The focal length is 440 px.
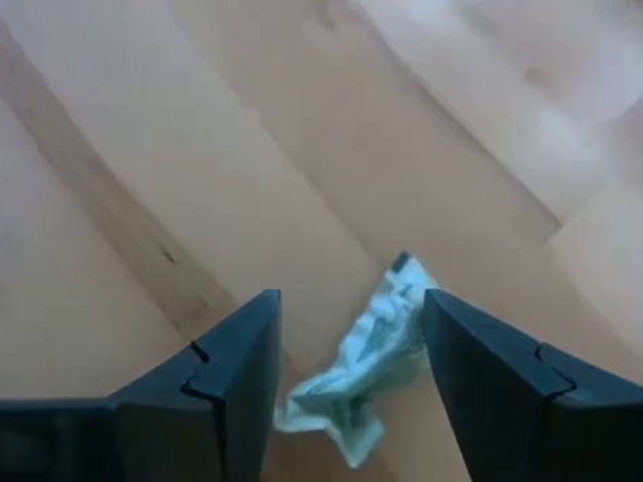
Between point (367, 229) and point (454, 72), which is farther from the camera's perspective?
point (454, 72)

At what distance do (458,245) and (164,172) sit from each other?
89 mm

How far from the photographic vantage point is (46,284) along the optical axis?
11.2 centimetres

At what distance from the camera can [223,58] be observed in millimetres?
141

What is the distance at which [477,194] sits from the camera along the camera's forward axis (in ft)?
0.451

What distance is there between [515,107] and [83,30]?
0.477ft

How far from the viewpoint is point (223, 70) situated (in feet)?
0.459

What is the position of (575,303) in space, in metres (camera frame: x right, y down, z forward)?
(0.076, 0.019, 0.130)

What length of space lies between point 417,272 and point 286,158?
0.052m

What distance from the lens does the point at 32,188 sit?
120 mm

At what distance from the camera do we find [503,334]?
7.7 centimetres

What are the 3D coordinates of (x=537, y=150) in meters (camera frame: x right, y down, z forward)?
(0.073, -0.030, 0.146)

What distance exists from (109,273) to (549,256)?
0.418ft

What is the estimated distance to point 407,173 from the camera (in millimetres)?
137

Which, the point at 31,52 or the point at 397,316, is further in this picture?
the point at 31,52

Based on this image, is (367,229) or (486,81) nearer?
(367,229)

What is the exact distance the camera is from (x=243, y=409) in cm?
7.2

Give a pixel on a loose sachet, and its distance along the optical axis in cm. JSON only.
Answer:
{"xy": [363, 351], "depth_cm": 10.2}
